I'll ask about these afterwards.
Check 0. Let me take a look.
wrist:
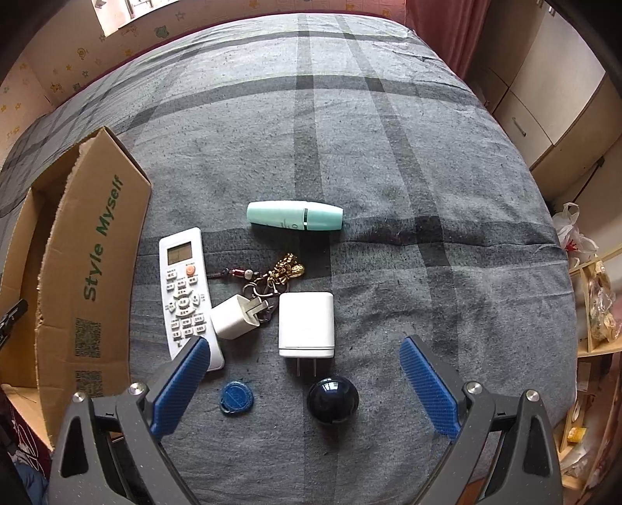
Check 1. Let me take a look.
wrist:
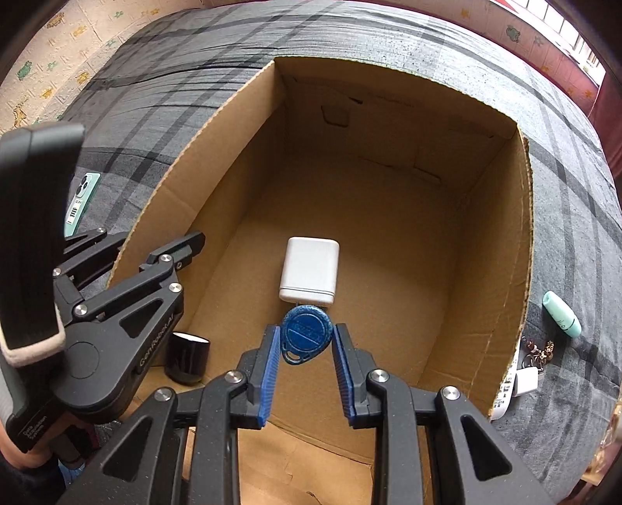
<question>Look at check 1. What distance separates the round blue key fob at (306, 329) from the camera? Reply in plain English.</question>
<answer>Maybe 0.117 metres.</answer>
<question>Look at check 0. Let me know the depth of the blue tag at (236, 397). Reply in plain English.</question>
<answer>It's roughly 0.170 metres from the lens.</answer>
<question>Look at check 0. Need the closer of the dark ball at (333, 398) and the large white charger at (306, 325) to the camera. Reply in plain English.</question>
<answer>The dark ball is closer.</answer>
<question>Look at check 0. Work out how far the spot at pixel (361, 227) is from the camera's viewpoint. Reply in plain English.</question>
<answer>I'd say 0.213 metres.</answer>
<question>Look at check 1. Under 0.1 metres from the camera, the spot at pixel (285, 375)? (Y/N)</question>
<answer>N</answer>
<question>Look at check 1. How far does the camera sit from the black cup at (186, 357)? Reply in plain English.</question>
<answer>About 0.173 metres from the camera.</answer>
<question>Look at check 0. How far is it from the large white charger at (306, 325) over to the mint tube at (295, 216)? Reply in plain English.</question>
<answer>Roughly 0.092 metres.</answer>
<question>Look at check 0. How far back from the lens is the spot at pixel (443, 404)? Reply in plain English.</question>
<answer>0.069 metres, roughly.</answer>
